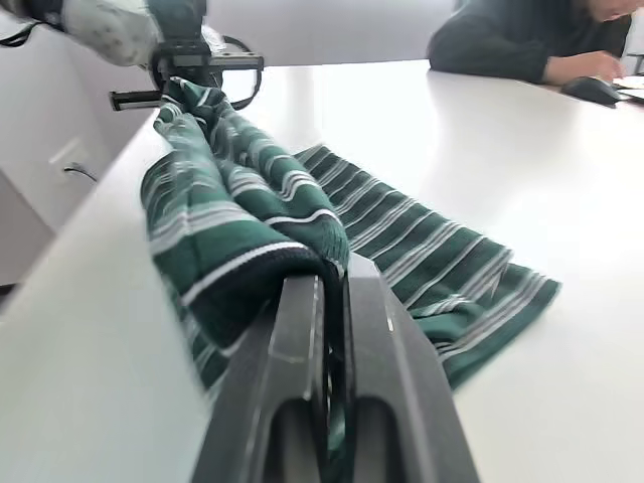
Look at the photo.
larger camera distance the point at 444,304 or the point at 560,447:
the point at 444,304
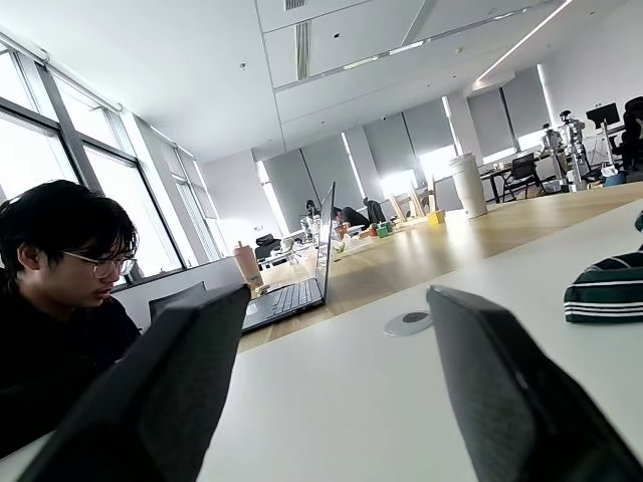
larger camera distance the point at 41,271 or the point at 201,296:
the point at 41,271
